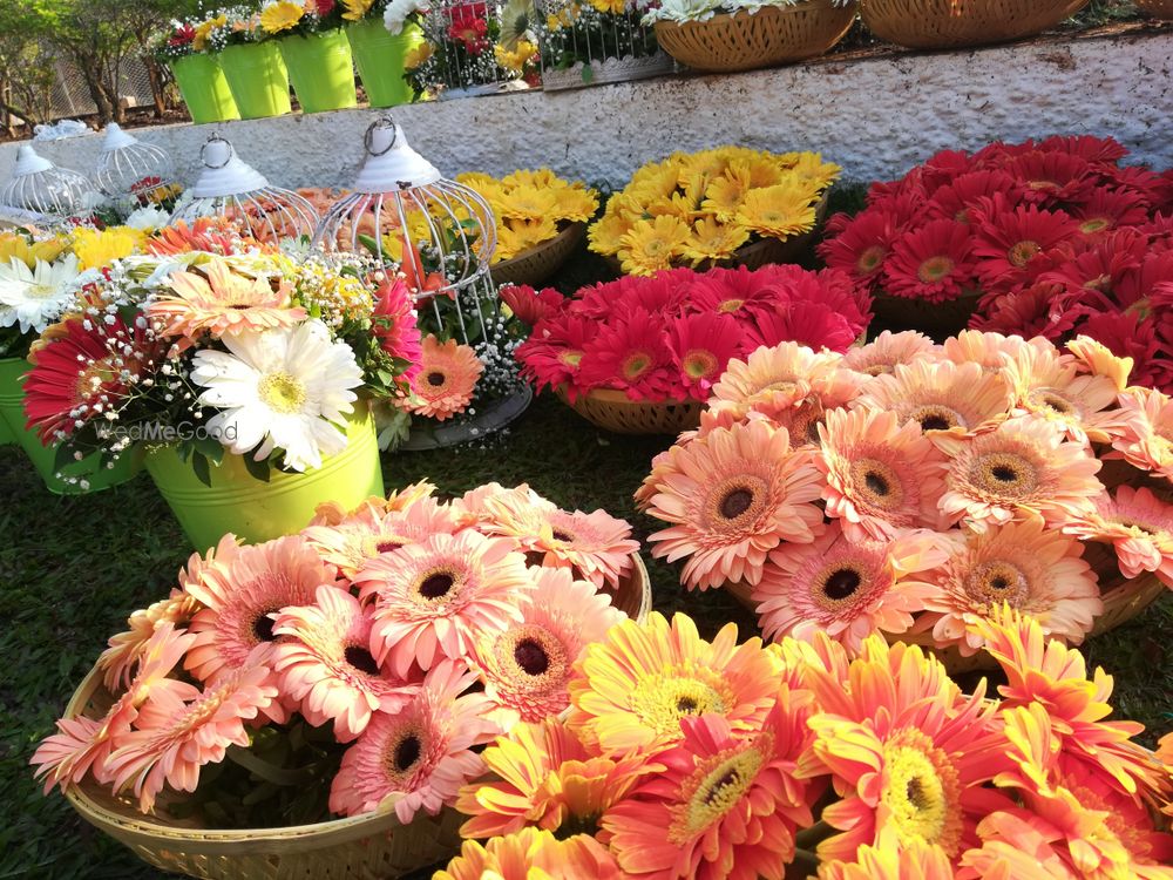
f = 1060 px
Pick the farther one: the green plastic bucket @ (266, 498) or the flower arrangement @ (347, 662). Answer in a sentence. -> In this photo, of the green plastic bucket @ (266, 498) and the flower arrangement @ (347, 662), the more distant one is the green plastic bucket.
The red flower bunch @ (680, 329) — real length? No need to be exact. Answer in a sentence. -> Physically, the red flower bunch @ (680, 329) is about 37cm in length.
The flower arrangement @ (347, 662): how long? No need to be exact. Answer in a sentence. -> Tip to tip, the flower arrangement @ (347, 662) measures about 43cm.
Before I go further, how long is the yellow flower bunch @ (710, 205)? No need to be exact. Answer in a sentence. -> The overall length of the yellow flower bunch @ (710, 205) works out to 35cm.
